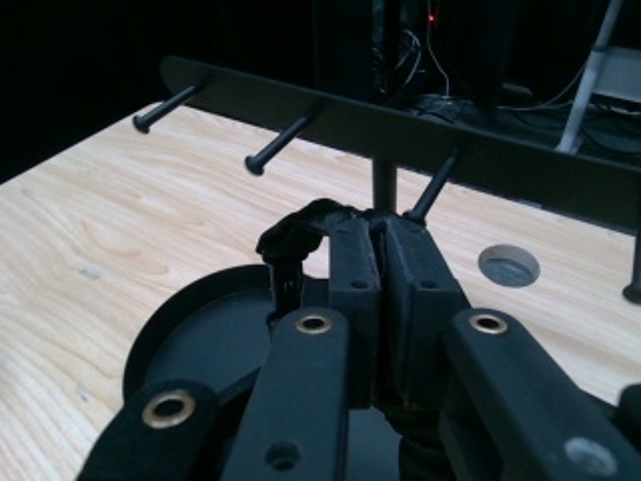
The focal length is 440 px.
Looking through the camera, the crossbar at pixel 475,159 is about 6in away.
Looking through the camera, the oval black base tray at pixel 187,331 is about 13in away.
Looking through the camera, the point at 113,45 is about 49in away.
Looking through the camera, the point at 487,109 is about 61in away.
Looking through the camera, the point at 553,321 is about 12in away.
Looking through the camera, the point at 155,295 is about 15in away.
